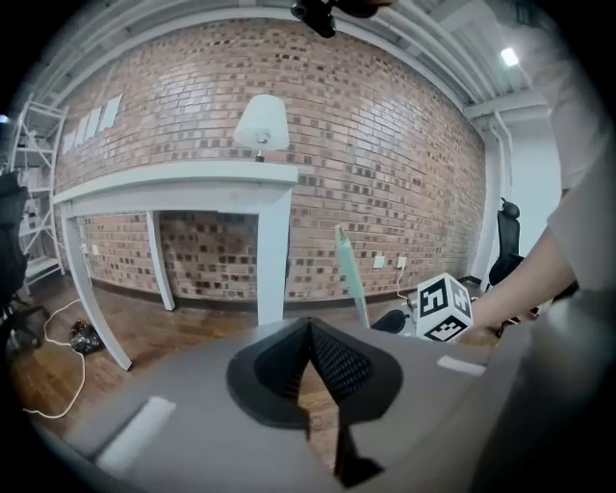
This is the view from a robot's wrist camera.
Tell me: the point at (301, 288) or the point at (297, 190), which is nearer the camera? the point at (297, 190)
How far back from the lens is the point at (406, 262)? approx. 44.5 inches
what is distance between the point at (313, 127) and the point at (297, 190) approx. 15.7 inches
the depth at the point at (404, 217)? approx. 39.8 inches
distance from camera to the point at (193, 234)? approx. 28.6 inches
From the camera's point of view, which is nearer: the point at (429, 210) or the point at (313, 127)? the point at (313, 127)
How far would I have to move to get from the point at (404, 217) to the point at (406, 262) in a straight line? approx. 16.0 inches
